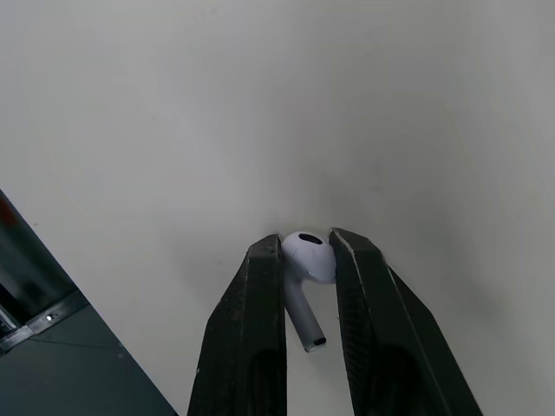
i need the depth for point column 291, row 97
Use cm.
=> 9.8 centimeters
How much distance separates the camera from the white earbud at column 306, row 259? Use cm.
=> 9.2 centimeters
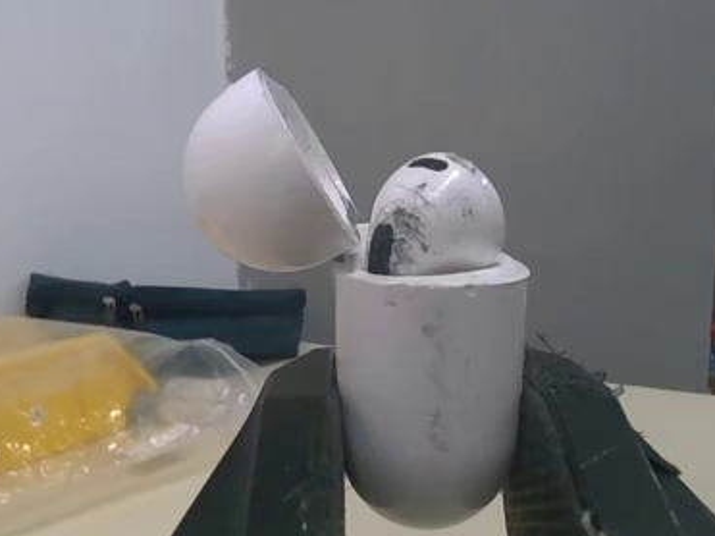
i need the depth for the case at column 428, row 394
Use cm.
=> 7.5 centimeters
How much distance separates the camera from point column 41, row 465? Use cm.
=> 46.5 centimeters
